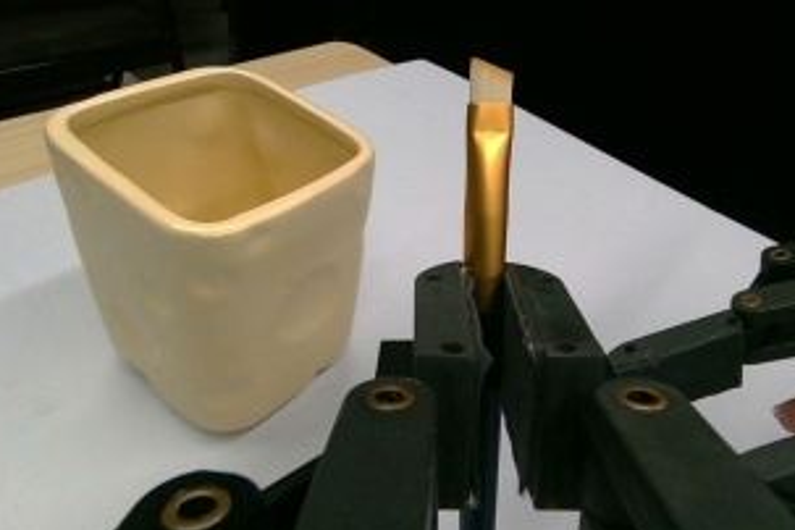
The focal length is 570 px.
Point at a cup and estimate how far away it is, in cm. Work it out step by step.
Position in the image: (213, 174)
Edges: (185, 71), (286, 400)
Size in the image = √((286 - 185)² + (400 - 71)²) = 344 px
True size ≈ 13.0 cm
Depth = focal length · true size / size in the image = 570 · 13.0 / 344 = 21.5 cm
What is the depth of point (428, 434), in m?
0.068
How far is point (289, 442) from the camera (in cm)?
23.6
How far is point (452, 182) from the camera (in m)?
0.396
